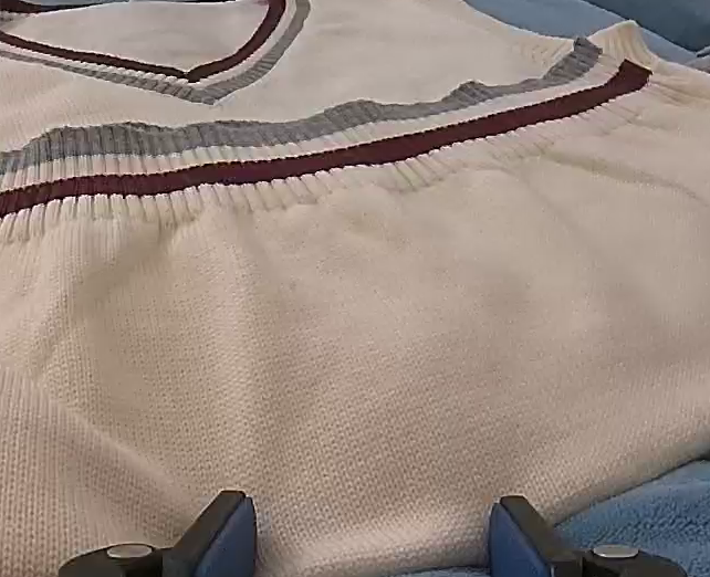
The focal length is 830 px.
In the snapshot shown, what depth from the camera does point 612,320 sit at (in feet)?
0.61

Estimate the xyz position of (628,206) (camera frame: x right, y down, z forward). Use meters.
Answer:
(0.080, -0.025, 0.231)

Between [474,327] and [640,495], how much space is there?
5.4 cm

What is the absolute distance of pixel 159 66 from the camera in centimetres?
33.8

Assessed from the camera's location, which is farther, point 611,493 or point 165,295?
point 165,295

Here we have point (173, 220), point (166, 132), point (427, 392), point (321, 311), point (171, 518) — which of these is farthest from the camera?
point (166, 132)

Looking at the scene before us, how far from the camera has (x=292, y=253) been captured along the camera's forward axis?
7.97 inches

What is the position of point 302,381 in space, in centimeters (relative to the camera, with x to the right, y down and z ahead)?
(-1.0, 1.9, 16.2)

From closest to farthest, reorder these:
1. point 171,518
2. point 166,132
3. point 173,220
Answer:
point 171,518, point 173,220, point 166,132

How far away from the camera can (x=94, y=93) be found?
30.3 centimetres

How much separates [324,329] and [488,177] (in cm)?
8.8

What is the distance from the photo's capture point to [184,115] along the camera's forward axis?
286 mm

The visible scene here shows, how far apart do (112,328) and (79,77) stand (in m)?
0.18

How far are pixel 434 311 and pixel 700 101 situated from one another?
17.7 cm

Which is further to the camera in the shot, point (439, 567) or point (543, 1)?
point (543, 1)

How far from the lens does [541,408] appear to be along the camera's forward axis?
0.521 feet

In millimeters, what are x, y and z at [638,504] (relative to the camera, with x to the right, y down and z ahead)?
(53, 40, 142)

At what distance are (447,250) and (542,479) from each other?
7.5cm

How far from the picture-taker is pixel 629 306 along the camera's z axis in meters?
0.19

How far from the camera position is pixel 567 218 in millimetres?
224

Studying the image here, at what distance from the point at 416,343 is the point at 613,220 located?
3.37 inches

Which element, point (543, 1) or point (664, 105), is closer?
point (664, 105)

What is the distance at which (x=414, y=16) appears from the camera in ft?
1.34
